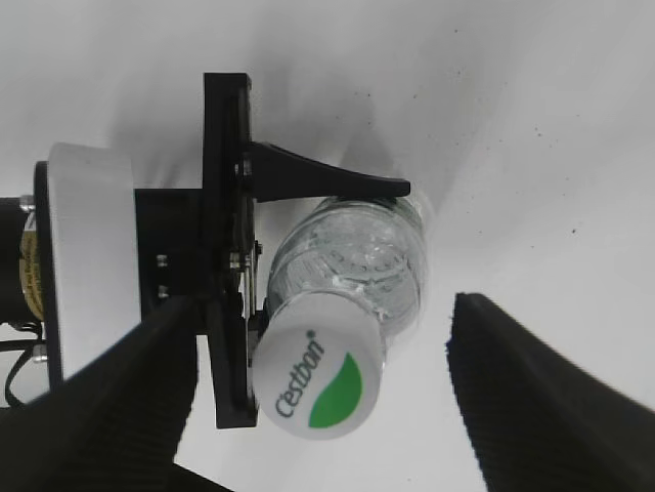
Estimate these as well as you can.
For a straight-on approach to the cap near <319, 380>, shift the end effector 0.1 cm left and 0.8 cm down.
The lateral shift required before the jaws line up with the bottle near <353, 255> is 1.1 cm right.
The forward distance from the fingertips along the tool axis to the bottle near <353, 255> is 5.2 cm.
